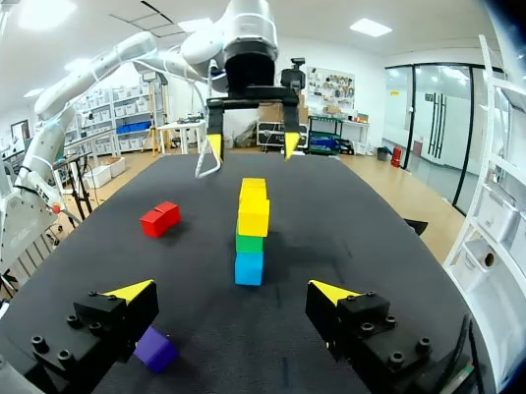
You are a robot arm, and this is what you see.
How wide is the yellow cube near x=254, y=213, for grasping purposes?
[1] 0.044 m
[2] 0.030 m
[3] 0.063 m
[2] 0.030 m
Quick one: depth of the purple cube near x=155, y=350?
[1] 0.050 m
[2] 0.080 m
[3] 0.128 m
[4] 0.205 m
[3] 0.128 m
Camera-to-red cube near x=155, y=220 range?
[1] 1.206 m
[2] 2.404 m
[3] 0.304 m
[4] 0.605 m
[3] 0.304 m
